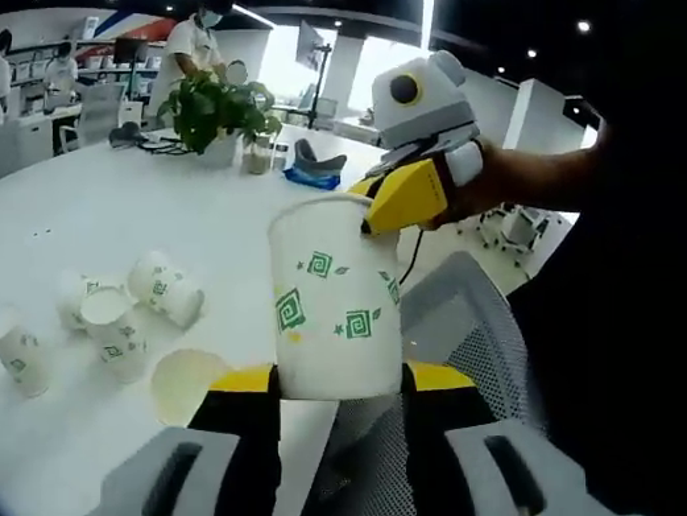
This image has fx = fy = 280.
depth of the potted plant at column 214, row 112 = 665 mm
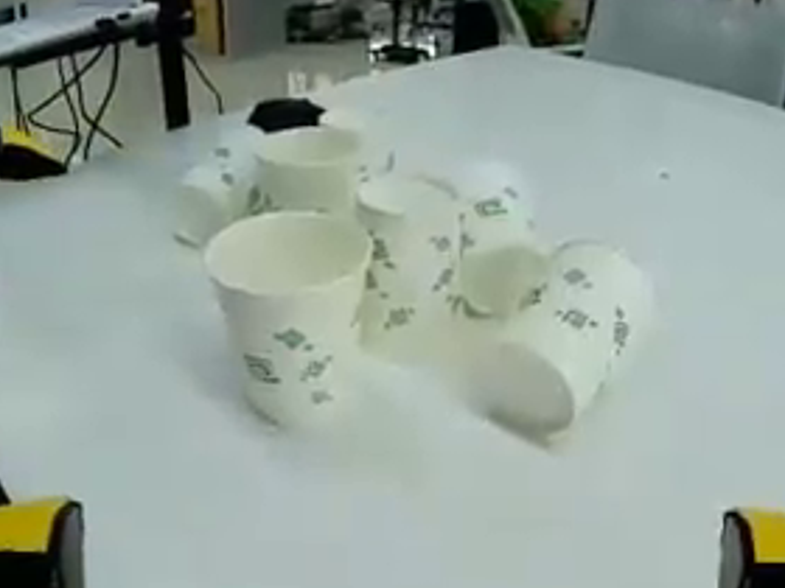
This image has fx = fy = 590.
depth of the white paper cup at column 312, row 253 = 282 mm
